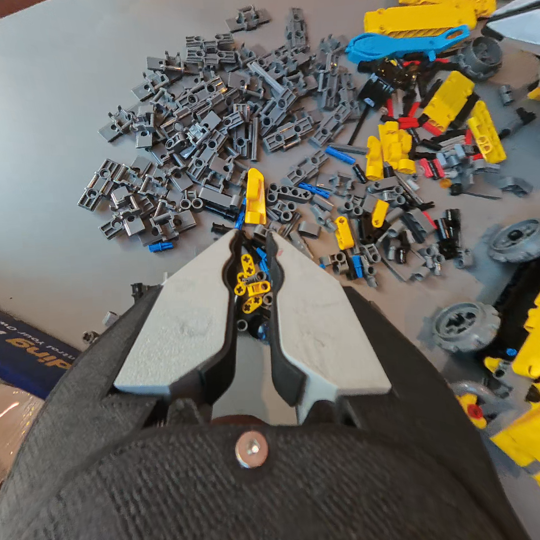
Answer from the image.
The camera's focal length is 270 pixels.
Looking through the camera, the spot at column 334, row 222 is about 0.205m away.
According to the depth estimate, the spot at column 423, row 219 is 0.209m from the camera.
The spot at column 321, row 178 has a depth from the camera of 0.206m.
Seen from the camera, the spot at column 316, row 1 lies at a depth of 0.234m.
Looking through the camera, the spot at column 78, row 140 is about 0.183m away.
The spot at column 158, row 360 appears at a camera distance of 0.069m.
